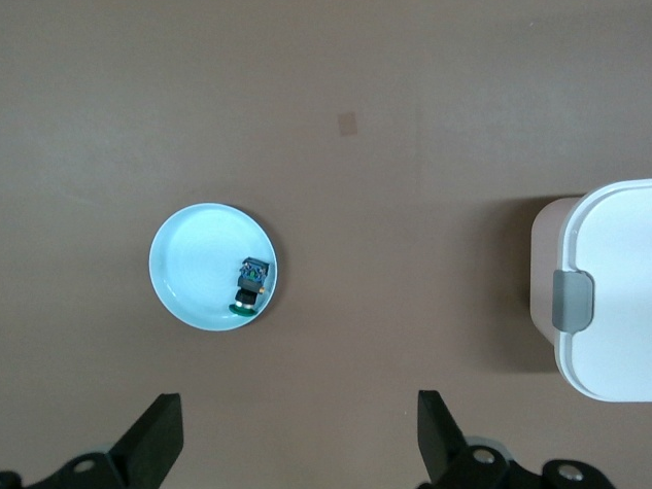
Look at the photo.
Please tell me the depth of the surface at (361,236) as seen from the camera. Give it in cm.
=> 56.3 centimetres.
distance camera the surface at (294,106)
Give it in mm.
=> 541 millimetres.
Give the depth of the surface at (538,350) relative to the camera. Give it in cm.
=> 57.3 centimetres.
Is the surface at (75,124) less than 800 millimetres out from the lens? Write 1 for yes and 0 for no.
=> 1
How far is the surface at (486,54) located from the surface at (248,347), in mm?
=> 524 millimetres.
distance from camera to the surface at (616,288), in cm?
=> 40.1 centimetres.
